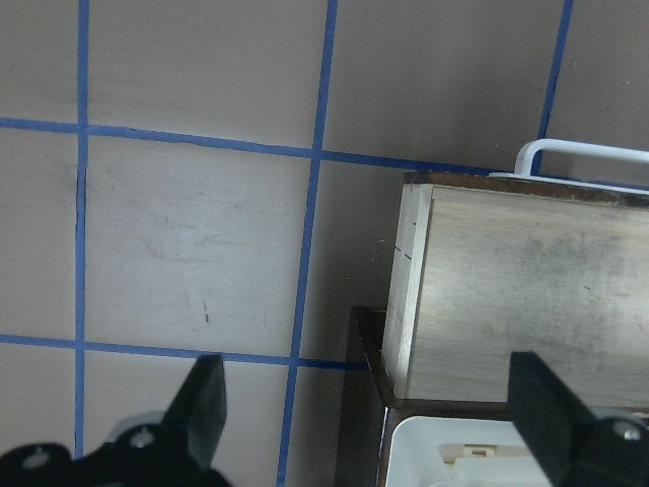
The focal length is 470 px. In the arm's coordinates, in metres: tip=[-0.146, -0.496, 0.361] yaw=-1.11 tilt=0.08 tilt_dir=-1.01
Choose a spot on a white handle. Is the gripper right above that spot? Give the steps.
White handle: pixel (528, 151)
Going straight down, the gripper lands at: (324, 212)
Error right in the picture ≈ 0.150 m
Error up in the picture ≈ 0.063 m
Picture right, in the arm's axes = (cos(yaw), sin(yaw)) = (cos(-1.11), sin(-1.11)) = (0.445, -0.896)
Picture up, in the arm's axes = (-sin(yaw), cos(yaw)) = (0.896, 0.445)
Move = error right × picture right + error up × picture up = 0.150 × (0.445, -0.896) + 0.063 × (0.896, 0.445) = (0.123, -0.106) m
New position = tip + move = (-0.146, -0.496) + (0.123, -0.106) = (-0.023, -0.602) m
Length of the move = √(0.123² + (-0.106)²) = 0.162 m
Lined up (within 0.02 m)? 0.162 ≥ 0.02, so no
